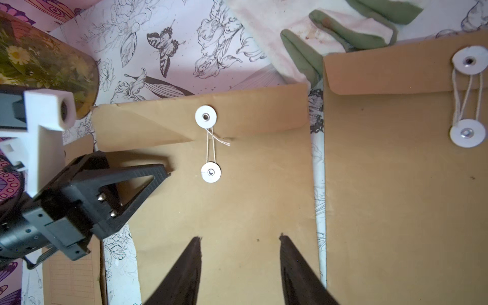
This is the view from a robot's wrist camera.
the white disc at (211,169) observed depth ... 8.2 inches
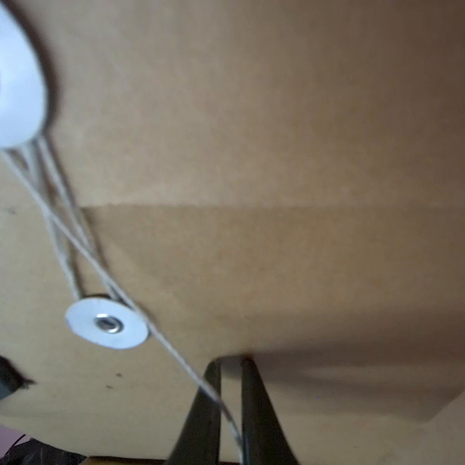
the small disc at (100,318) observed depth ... 3.2 inches
